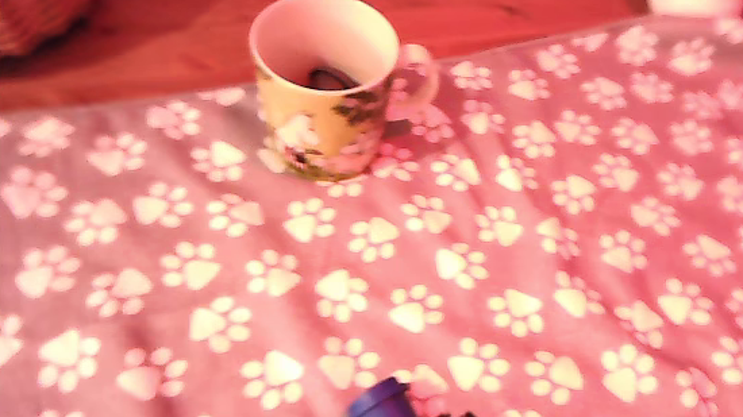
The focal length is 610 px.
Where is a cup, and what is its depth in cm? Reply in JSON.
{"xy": [324, 131], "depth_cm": 34.8}
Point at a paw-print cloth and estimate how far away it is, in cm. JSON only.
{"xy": [597, 253], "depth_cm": 39.1}
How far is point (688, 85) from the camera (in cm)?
48.6
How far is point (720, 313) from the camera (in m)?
0.380
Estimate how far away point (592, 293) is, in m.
0.375
